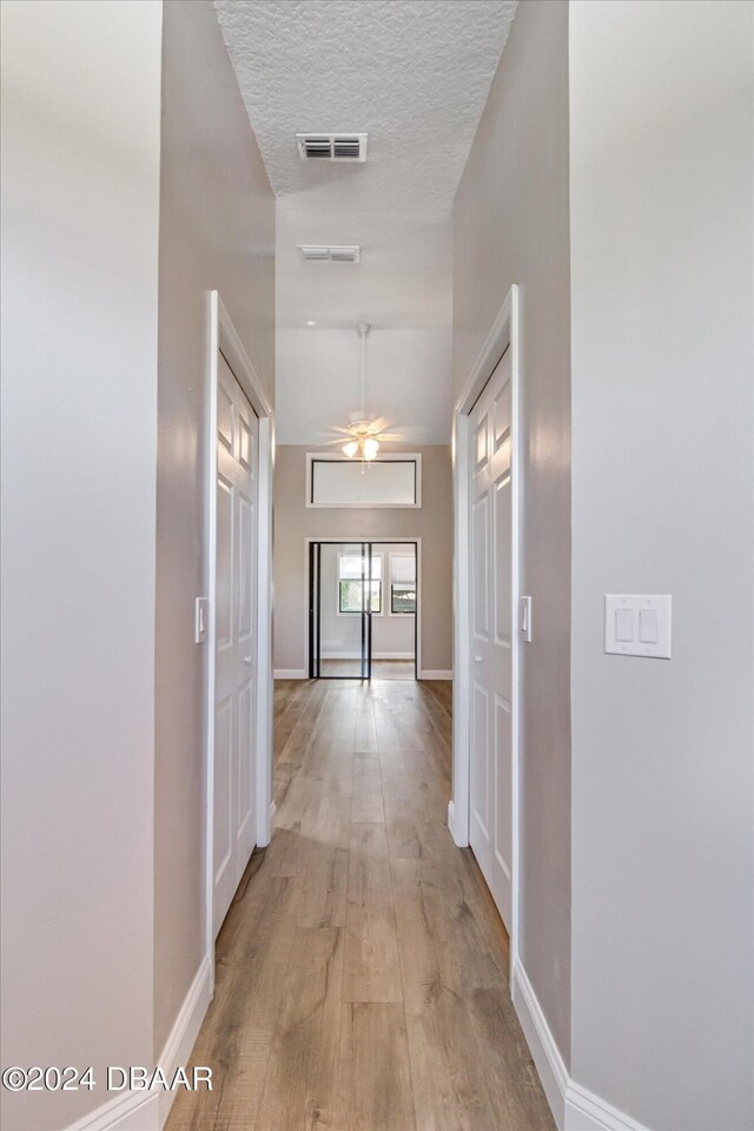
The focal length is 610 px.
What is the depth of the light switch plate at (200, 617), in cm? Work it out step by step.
Endpoints: (201, 596), (201, 643)
Physical span ≈ 13.5 cm
Apparent span = 643 − 596 = 47 px
Depth = focal length × physical span ÷ apparent span = 610 × 13.5 ÷ 47 = 175.2 cm
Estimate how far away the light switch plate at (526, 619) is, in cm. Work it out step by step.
Endpoints: (525, 596), (525, 643)
Physical span ≈ 13.5 cm
Apparent span = 643 − 596 = 47 px
Depth = focal length × physical span ÷ apparent span = 610 × 13.5 ÷ 47 = 175.2 cm
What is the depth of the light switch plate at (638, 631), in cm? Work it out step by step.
Endpoints: (604, 626), (672, 626)
Physical span ≈ 14.3 cm
Apparent span = 672 − 604 = 68 px
Depth = focal length × physical span ÷ apparent span = 610 × 14.3 ÷ 68 = 128.3 cm
